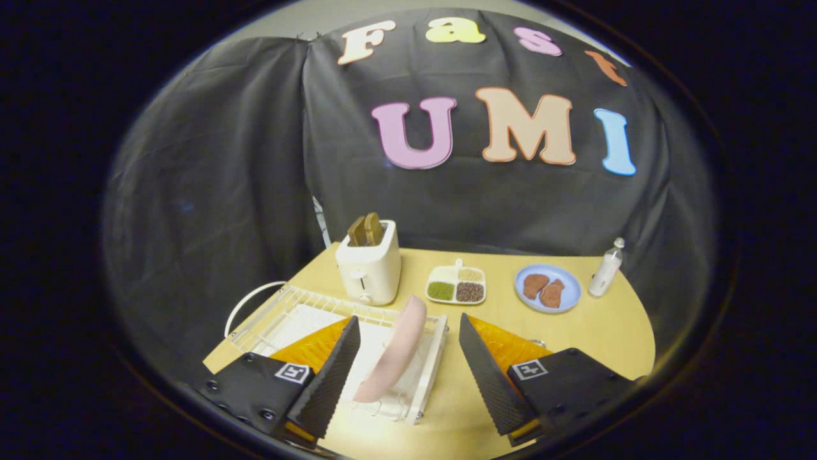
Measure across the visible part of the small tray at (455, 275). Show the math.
Real size ≈ 16.2 cm
Edges: (427, 281), (485, 281)
Apparent size = 485 − 427 = 58 px
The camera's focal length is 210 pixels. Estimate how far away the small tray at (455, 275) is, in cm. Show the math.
Distance = focal length × real size ÷ apparent size = 210 × 16.2 ÷ 58 = 58.7 cm
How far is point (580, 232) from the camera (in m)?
0.63
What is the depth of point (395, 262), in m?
0.55
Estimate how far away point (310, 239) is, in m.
0.94
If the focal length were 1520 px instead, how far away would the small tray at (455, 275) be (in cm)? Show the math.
Distance = focal length × real size ÷ apparent size = 1520 × 16.2 ÷ 58 = 424.6 cm
